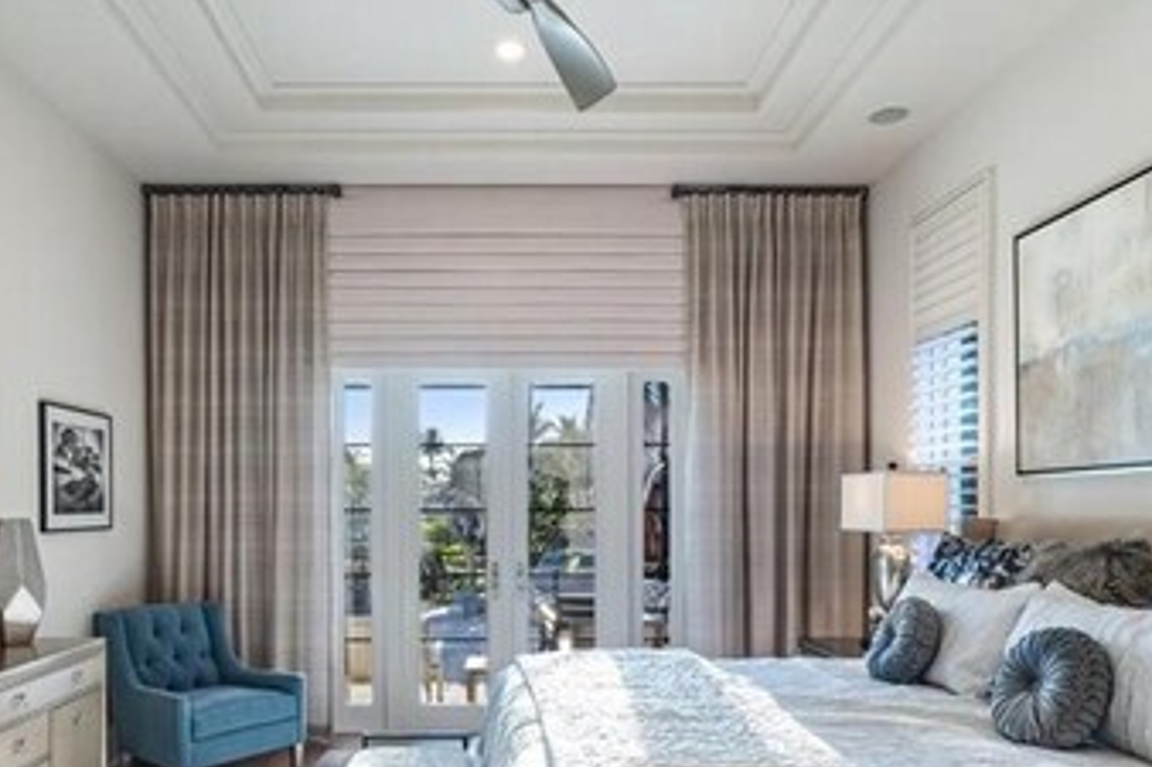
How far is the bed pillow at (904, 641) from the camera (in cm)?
321.3
